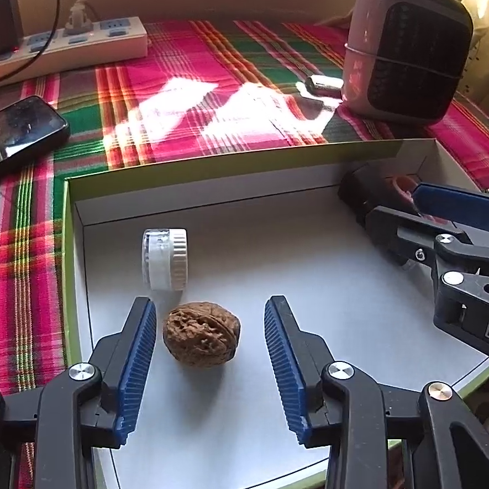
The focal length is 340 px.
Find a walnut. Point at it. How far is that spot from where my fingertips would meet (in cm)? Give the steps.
Where the fingertips would meet: pixel (207, 308), depth ~ 13.1 cm
Walnut: pixel (201, 333), depth ~ 11.9 cm
Ahead = object depth - fingertip depth = 11.9 - 13.1 = -1.2 cm
Right of the fingertips ~ -0.2 cm
Down from the fingertips ~ 0.6 cm
Distance = sqrt(ahead**2 + right**2 + down**2) = sqrt((-1.2)**2 + (-0.2)**2 + 0.6**2) = 1.4 cm
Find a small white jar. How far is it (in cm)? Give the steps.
Location: (164, 246)
Edge pixels: (164, 229), (164, 290)
Apparent size = 290 - 229 = 61 px
Real size ~ 2.6 cm
Depth = focal length * real size / apparent size = 340 * 2.6 / 61 = 14.5 cm
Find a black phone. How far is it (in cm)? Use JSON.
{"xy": [22, 131], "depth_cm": 21.2}
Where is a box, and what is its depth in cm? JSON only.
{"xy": [210, 451], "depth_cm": 11.0}
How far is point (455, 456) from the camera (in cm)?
4.2
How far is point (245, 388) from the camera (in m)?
0.13
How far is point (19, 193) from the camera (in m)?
0.19
